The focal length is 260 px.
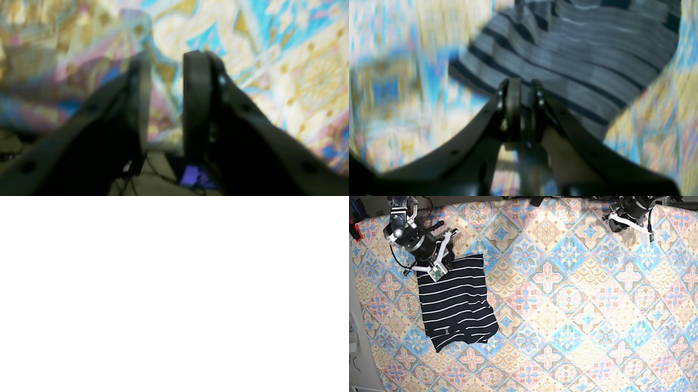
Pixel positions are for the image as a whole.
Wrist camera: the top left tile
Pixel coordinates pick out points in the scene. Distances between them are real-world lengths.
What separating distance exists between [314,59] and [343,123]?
0.082m

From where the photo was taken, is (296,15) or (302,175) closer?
(302,175)

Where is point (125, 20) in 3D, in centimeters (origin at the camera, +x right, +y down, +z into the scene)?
(-3.3, -5.1, 17.1)

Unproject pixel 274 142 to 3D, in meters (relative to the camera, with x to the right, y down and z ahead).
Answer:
(0.027, 0.012, 0.071)

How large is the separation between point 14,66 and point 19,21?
0.090 feet

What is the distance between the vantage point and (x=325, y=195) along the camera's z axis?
5.6 centimetres

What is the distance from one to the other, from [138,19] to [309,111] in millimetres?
181

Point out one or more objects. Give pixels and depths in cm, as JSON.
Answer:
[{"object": "patterned tablecloth", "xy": [296, 6], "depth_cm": 21.0}]

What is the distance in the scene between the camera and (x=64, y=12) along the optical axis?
0.159 metres

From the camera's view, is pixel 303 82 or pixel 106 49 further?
pixel 303 82

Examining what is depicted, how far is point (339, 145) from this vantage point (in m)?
0.270

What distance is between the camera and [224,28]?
19.4cm

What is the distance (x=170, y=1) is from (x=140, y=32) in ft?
0.098

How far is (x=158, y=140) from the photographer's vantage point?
205mm

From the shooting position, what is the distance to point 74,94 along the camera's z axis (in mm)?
175

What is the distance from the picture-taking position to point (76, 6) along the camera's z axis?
0.160 m

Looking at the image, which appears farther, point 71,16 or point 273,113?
point 273,113

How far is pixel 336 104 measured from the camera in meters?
0.254
